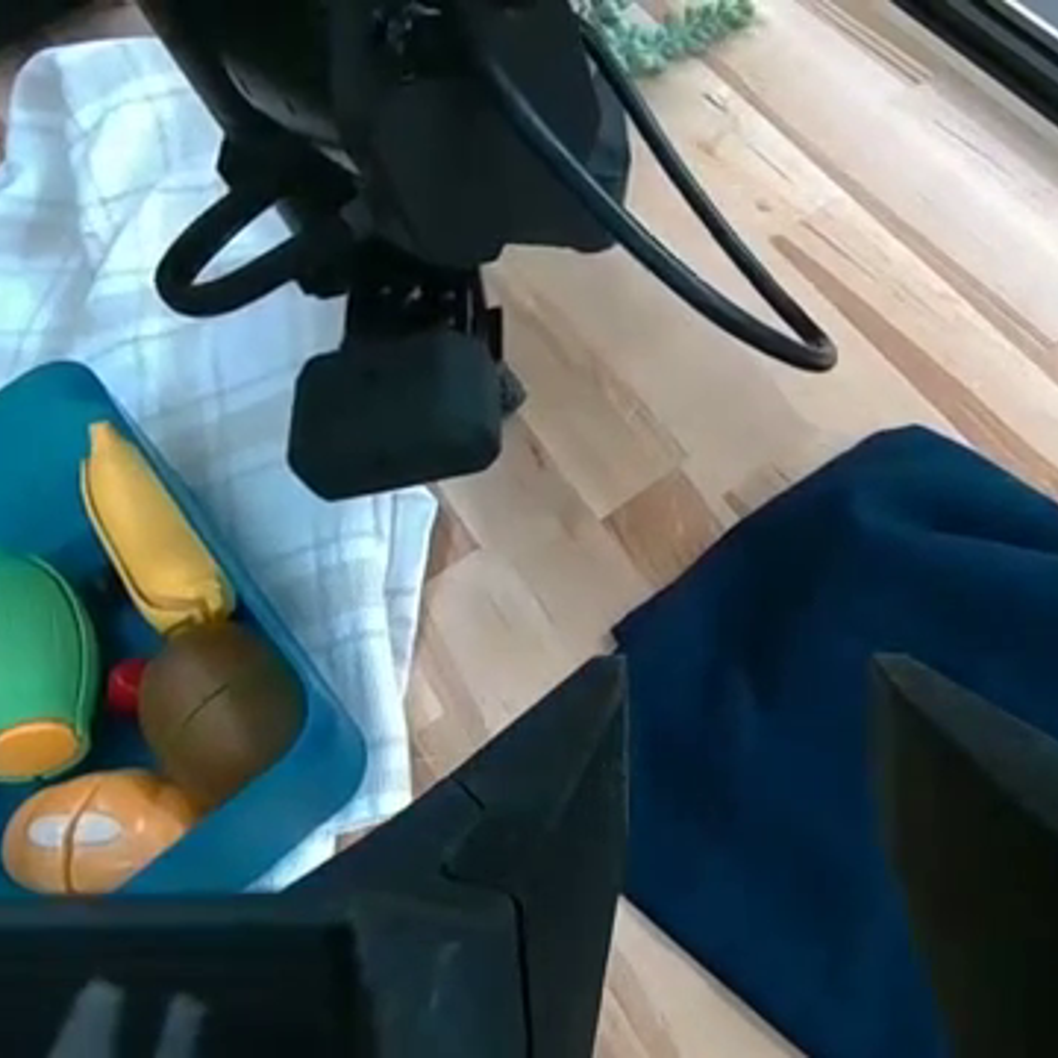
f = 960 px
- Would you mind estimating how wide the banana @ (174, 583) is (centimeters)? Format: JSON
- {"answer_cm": 3.0}
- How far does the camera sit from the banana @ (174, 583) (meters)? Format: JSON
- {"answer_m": 0.321}
